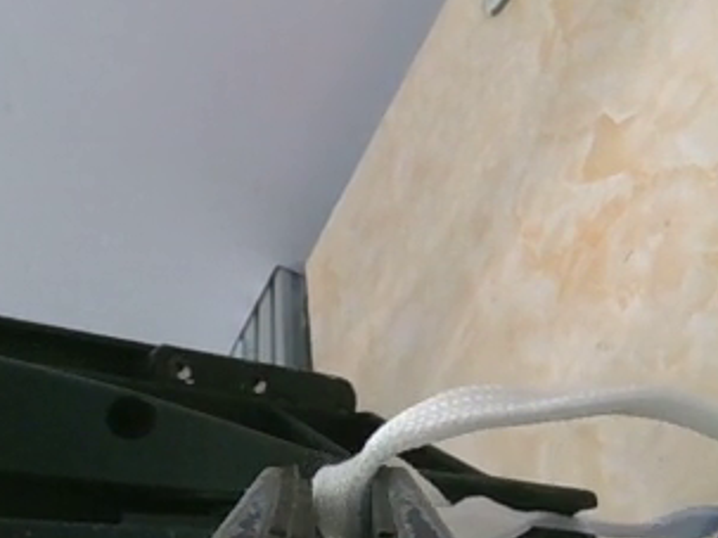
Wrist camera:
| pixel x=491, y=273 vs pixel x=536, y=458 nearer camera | Pixel x=536, y=458 |
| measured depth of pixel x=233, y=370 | 22 cm |
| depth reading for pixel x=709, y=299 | 30 cm |
